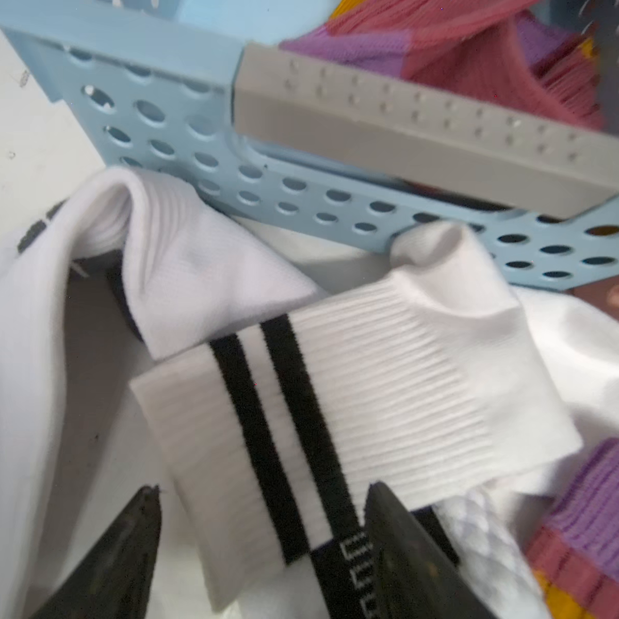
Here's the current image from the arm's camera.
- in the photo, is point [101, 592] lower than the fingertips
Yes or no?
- Yes.
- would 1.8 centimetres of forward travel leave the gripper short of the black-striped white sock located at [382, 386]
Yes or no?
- yes
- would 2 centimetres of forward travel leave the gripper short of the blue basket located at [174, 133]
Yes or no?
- yes
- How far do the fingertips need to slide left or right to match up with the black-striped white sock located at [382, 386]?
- Just about 4.1 centimetres to the right.
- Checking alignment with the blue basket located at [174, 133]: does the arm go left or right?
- Looks like left.
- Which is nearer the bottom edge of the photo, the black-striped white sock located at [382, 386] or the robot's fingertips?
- The robot's fingertips are nearer the bottom of the photo than the black-striped white sock located at [382, 386].
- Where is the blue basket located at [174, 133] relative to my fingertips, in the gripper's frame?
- You'd move 2.5 centimetres to the left, 8.3 centimetres up and 5.0 centimetres forward.
